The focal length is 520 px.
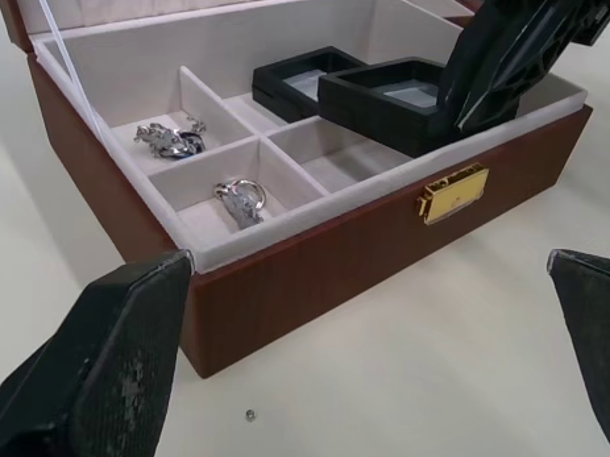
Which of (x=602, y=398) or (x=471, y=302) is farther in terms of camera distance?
(x=471, y=302)

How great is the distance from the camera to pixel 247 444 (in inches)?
6.72

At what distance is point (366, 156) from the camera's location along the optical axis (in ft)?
0.951

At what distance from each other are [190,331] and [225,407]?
0.030 meters

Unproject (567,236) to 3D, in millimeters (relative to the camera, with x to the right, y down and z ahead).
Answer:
(135, 4, 261)

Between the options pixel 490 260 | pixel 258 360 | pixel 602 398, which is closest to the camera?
pixel 602 398

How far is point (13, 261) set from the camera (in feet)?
0.733

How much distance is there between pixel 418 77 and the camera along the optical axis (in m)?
0.276

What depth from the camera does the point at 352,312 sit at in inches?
8.46

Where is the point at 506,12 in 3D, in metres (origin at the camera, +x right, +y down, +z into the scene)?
(0.083, -0.089, 0.209)

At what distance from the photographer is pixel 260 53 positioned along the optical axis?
32.1 centimetres

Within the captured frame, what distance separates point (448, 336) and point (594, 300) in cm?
13.0

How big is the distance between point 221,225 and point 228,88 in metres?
0.117

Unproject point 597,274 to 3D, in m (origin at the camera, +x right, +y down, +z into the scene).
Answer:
(0.048, 0.008, 0.083)

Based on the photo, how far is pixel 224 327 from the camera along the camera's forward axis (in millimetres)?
176

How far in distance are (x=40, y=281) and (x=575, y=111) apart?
10.27 inches

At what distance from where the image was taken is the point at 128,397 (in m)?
0.072

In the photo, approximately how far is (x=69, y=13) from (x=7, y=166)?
0.084m

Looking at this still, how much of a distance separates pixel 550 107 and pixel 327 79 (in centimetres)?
10.6

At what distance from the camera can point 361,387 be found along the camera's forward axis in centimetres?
18.9

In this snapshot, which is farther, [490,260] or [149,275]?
[490,260]

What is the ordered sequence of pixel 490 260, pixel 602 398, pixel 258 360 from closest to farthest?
pixel 602 398
pixel 258 360
pixel 490 260
